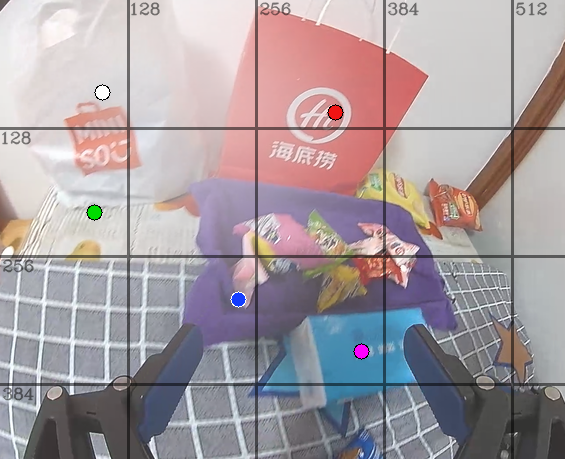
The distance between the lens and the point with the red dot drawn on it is 32.8 centimeters.
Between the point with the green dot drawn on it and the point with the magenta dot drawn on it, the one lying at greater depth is the point with the green dot drawn on it.
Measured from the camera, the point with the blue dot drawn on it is 28.4 centimeters away.
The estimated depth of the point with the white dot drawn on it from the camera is 19.9 centimeters.
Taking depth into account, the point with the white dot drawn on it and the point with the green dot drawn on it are 18.2 centimeters apart.
